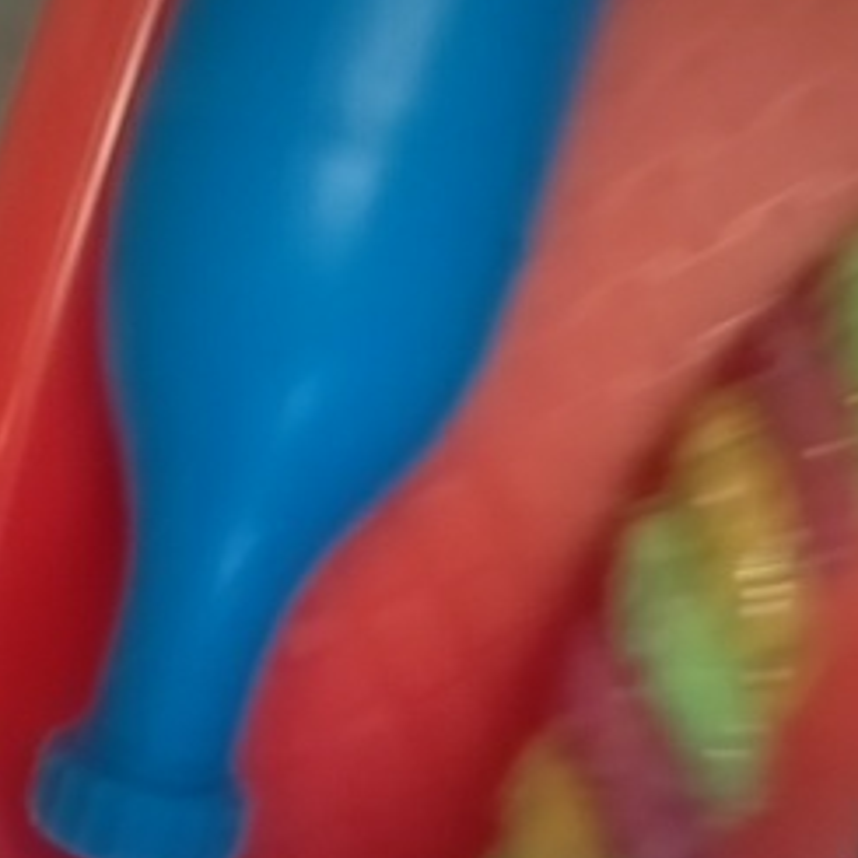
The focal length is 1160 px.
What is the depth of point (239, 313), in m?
0.083
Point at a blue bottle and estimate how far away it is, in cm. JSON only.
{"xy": [344, 204], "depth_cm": 8.3}
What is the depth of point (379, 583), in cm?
10.7
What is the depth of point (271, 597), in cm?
8.9
